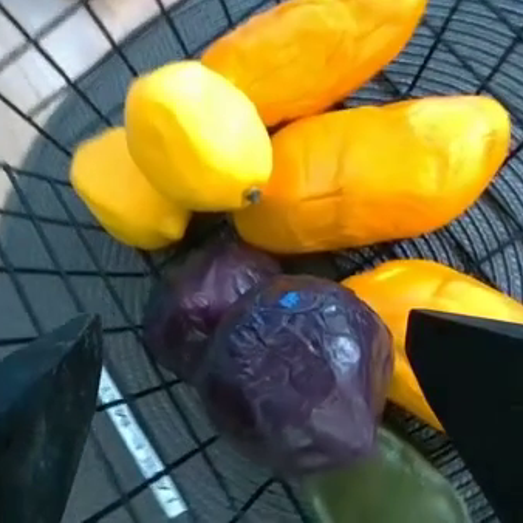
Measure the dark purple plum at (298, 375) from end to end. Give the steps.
Physical span ≈ 5.9 cm
Edge pixels: (261, 465), (337, 285)
Span in the image = √((337 - 261)² + (465 - 285)²) = 195 px
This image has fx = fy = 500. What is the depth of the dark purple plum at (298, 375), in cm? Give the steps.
Distance from the camera = focal length × physical span / span in the image = 500 × 5.9 / 195 = 15.1 cm
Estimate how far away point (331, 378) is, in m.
0.141
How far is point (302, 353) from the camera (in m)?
0.144
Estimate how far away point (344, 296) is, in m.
0.155
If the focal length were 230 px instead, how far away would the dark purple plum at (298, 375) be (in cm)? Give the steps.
Distance from the camera = focal length × physical span / span in the image = 230 × 5.9 / 195 = 7.0 cm
